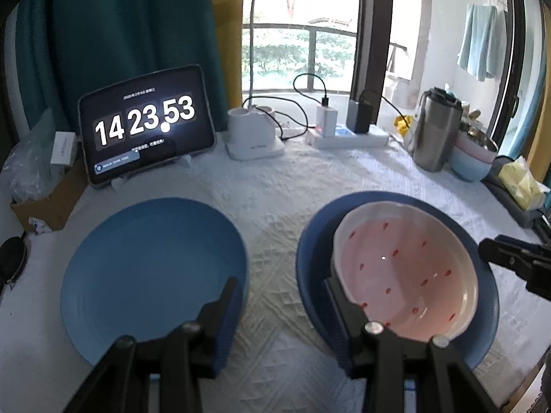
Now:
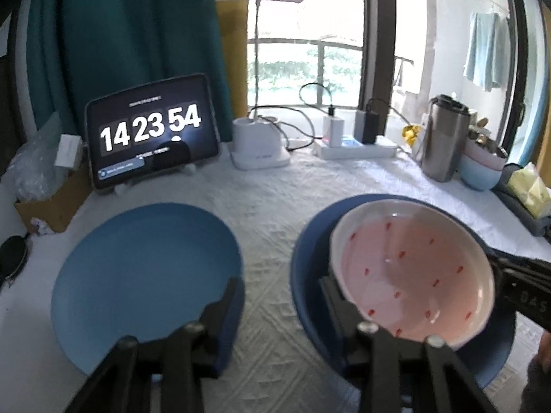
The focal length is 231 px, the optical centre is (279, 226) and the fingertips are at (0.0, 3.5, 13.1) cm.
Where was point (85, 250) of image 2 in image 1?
[88, 250]
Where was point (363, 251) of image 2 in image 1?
[360, 247]
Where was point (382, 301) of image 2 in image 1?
[374, 295]
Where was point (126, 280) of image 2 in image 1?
[130, 276]
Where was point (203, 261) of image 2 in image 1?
[205, 255]
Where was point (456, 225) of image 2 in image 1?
[448, 231]
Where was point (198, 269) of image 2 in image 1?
[201, 262]
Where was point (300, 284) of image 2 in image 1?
[305, 279]
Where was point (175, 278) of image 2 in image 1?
[178, 272]
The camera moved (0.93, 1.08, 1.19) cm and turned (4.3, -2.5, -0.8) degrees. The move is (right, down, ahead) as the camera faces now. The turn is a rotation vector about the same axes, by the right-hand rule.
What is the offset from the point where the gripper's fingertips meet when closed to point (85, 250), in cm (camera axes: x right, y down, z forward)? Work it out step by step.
Match in image 1: (88, 250)
Lens distortion: too large to triangulate
Depth by eye ≈ 18.3 cm
Right of the camera ≈ -21.0 cm
Down from the camera ≈ 2.6 cm
From the fingertips = (right, down, depth) − fingertips = (-21.0, 2.6, 18.3) − (0.0, 3.5, 13.1) = (-21.0, -0.9, 5.2) cm
Between the fingers? no
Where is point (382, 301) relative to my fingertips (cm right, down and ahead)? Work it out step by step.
Match in image 1: (374, 295)
Lens distortion: too large to triangulate
Depth by eye ≈ 16.8 cm
Right of the camera ≈ 8.4 cm
Down from the camera ≈ 6.1 cm
From the fingertips = (right, down, depth) − fingertips = (8.4, 6.1, 16.8) − (0.0, 3.5, 13.1) = (8.4, 2.6, 3.7) cm
Between the fingers? no
